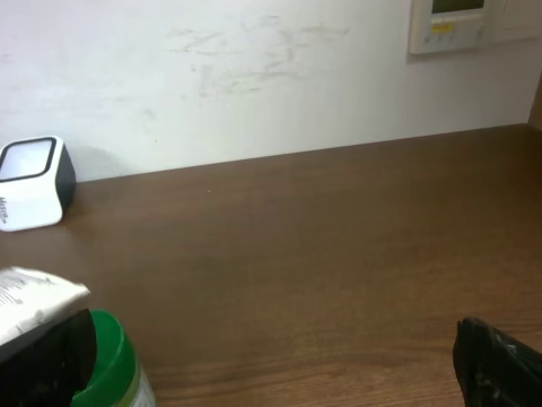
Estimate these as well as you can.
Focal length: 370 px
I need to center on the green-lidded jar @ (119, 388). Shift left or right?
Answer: left
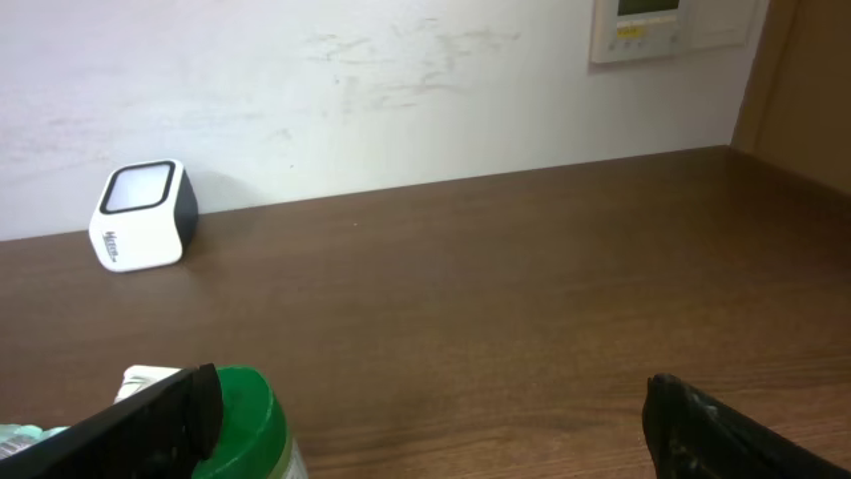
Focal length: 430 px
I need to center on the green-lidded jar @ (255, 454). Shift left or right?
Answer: left
